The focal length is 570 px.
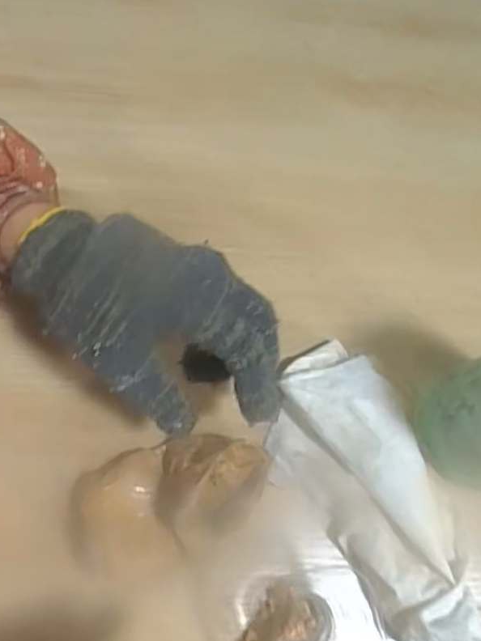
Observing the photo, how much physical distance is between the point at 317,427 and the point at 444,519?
93 mm

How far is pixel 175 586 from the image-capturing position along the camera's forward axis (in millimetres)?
317

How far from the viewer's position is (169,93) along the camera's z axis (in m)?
0.44

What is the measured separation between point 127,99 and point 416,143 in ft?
0.74

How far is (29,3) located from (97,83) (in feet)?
0.35

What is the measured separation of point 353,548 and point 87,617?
15.3cm

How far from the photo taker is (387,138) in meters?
0.45

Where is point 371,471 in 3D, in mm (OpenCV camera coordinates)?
(76, 87, 334)

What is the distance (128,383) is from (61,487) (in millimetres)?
112

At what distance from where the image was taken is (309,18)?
471mm

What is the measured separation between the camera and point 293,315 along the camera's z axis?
0.39 m

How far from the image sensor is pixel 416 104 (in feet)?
1.49

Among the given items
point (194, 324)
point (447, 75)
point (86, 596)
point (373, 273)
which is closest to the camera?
point (194, 324)

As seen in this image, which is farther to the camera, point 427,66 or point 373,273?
point 427,66

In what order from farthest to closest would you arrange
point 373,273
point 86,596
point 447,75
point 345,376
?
point 447,75 > point 373,273 > point 345,376 > point 86,596

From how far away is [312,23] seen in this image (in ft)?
1.54

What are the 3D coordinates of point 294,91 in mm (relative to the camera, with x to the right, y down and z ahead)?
(43, -183, 454)

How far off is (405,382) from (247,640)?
0.21 metres

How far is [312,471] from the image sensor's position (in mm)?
348

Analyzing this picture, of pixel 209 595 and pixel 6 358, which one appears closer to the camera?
pixel 209 595

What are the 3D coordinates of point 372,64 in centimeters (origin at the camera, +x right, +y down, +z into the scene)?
(10.7, -20.8, 46.2)

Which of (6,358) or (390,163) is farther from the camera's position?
(390,163)

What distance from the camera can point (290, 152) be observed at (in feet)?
1.43
